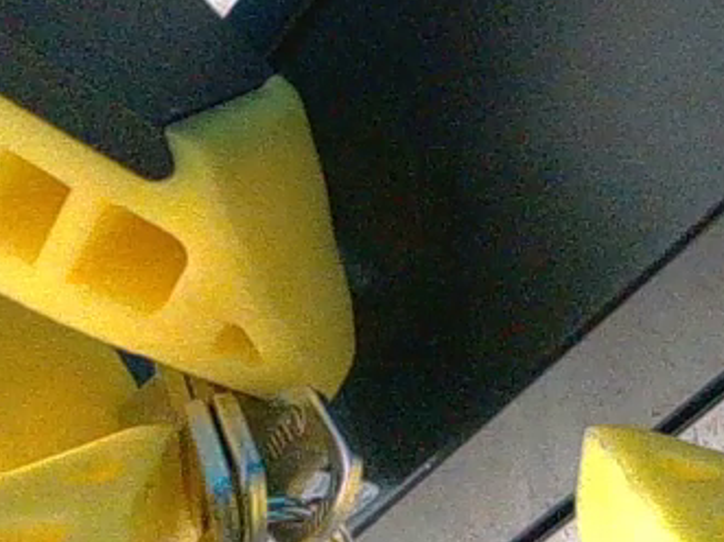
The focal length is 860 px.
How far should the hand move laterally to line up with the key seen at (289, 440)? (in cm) 1 left
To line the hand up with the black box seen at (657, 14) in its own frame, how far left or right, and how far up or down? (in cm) 3 right; 4 up
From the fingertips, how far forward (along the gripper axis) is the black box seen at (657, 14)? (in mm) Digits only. 39
